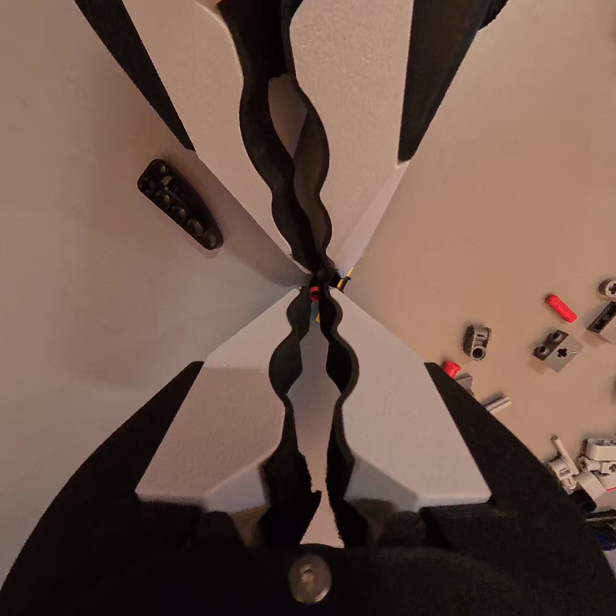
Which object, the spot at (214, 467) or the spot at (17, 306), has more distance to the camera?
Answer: The spot at (17, 306).
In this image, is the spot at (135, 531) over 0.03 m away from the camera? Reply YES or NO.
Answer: YES.
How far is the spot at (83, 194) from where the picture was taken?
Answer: 0.159 m.
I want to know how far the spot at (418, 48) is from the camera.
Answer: 0.074 m.
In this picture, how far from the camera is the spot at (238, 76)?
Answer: 0.090 m.
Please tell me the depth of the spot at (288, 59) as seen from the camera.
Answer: 0.083 m.
